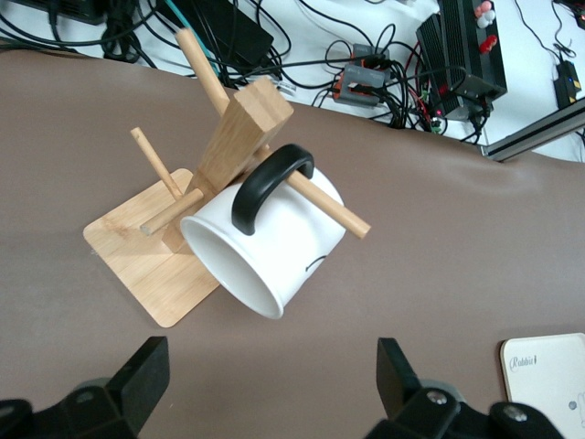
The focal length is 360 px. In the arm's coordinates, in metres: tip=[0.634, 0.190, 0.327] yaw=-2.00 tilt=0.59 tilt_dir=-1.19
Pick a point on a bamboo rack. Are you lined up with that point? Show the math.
Bamboo rack: pixel (173, 212)
Where the gripper would land: (180, 350)
Error right in the image: about -0.043 m
Error up in the image: about 0.097 m
Image right, in the arm's axes = (cos(yaw), sin(yaw)) = (cos(-2.00), sin(-2.00)) = (-0.416, -0.909)
Image up, in the arm's axes = (-sin(yaw), cos(yaw)) = (0.909, -0.416)
Move = error right * image right + error up * image up = -0.043 * (-0.416, -0.909) + 0.097 * (0.909, -0.416) = (0.106, -0.001) m
Target = tip + move = (0.634, 0.190) + (0.106, -0.001) = (0.740, 0.189) m
Distance to move = sqrt(0.106^2 + (-0.001)^2) = 0.106 m
Lined up (within 0.02 m)? 0.106 >= 0.02, so no
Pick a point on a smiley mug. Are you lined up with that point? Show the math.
Smiley mug: pixel (270, 241)
Where the gripper would land: (180, 350)
Error right in the image: about 0.009 m
Error up in the image: about 0.065 m
Image right, in the arm's axes = (cos(yaw), sin(yaw)) = (cos(-2.00), sin(-2.00)) = (-0.416, -0.909)
Image up, in the arm's axes = (-sin(yaw), cos(yaw)) = (0.909, -0.416)
Move = error right * image right + error up * image up = 0.009 * (-0.416, -0.909) + 0.065 * (0.909, -0.416) = (0.055, -0.035) m
Target = tip + move = (0.634, 0.190) + (0.055, -0.035) = (0.689, 0.155) m
Distance to move = sqrt(0.055^2 + (-0.035)^2) = 0.065 m
Lined up (within 0.02 m)? 0.065 >= 0.02, so no
